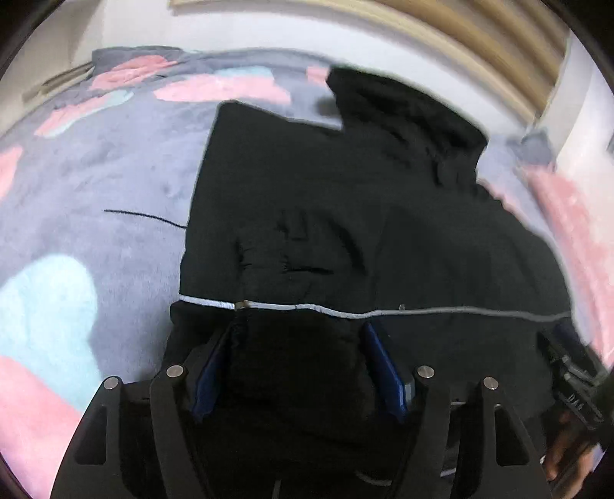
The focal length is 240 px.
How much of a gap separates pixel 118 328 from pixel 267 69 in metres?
0.574

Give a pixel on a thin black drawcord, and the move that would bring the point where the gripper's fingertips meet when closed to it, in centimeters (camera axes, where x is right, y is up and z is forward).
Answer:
(145, 215), offset (-11.1, 6.8, 0.8)

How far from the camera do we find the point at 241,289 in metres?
0.107

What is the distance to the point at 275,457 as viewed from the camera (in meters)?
0.064

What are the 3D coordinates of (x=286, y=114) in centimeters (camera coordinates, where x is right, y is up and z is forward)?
(-2.3, 20.5, 28.5)

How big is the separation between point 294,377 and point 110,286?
0.114 metres

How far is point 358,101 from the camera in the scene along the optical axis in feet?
0.880

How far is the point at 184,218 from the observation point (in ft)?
0.476

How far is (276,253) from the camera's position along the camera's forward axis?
11.8cm

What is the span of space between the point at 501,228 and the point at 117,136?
47.9cm

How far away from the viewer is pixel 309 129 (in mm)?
166

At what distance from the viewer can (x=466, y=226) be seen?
7.50 inches

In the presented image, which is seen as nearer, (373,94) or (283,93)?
(373,94)

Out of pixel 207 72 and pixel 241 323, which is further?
pixel 207 72

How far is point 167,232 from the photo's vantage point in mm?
136

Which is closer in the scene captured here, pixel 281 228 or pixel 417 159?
pixel 281 228

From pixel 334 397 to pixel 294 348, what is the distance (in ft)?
0.090

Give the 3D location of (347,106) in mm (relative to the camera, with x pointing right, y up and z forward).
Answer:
(64, 221, 283)
